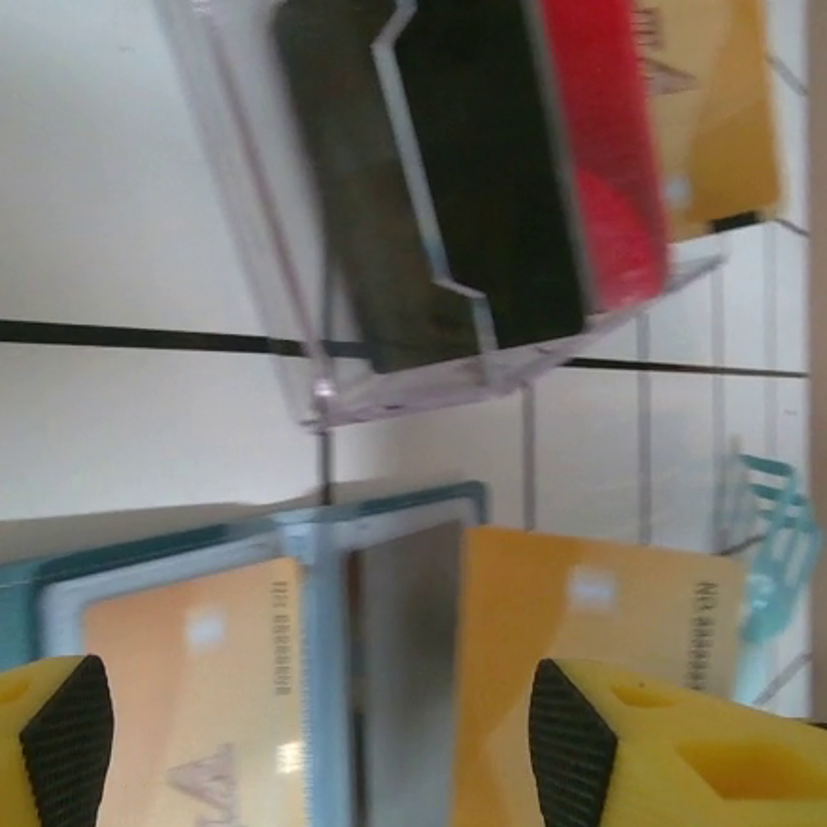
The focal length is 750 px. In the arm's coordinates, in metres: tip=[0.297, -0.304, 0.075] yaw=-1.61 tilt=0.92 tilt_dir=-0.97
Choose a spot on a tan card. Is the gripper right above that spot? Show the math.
Tan card: pixel (202, 652)
Spot straight below the gripper: (102, 622)
Offset right in the image: about 0.022 m
Offset up in the image: about -0.010 m
Image right, in the arm's axes = (cos(yaw), sin(yaw)) = (cos(-1.61), sin(-1.61)) = (-0.039, -0.999)
Image up, in the arm's axes = (-sin(yaw), cos(yaw)) = (0.999, -0.039)
Move = offset right * image right + offset up * image up = 0.022 * (-0.039, -0.999) + (-0.010) * (0.999, -0.039) = (-0.011, -0.022) m
Target = tip + move = (0.297, -0.304) + (-0.011, -0.022) = (0.286, -0.326) m
Length of the move = sqrt((-0.011)^2 + (-0.022)^2) = 0.025 m
Lined up (within 0.02 m)? 0.025 >= 0.02, so no
